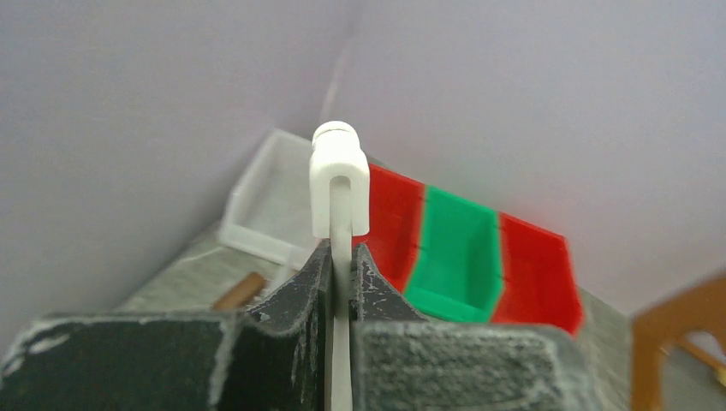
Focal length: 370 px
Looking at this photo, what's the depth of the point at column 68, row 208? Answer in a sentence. The point at column 68, row 208 lies at roughly 0.296 metres from the camera.
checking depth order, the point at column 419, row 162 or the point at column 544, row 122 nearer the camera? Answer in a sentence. Comparing how far the point at column 419, row 162 and the point at column 544, row 122 are from the camera, the nearer is the point at column 544, row 122.
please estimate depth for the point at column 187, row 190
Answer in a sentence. The point at column 187, row 190 sits 0.428 metres from the camera.
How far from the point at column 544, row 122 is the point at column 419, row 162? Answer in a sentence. The real-world distance between the point at column 419, row 162 and the point at column 544, row 122 is approximately 0.213 metres.
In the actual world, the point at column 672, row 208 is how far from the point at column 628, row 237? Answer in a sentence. The segment joining the point at column 672, row 208 and the point at column 628, row 237 has a length of 0.071 metres.
